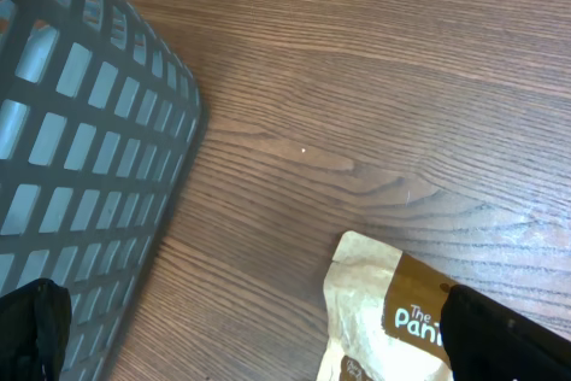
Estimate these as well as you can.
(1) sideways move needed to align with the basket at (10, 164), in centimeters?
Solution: left: 10.6
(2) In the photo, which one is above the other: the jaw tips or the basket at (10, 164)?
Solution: the basket at (10, 164)
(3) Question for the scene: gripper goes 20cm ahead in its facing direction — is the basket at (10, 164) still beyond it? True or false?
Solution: false
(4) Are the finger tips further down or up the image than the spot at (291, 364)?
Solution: up
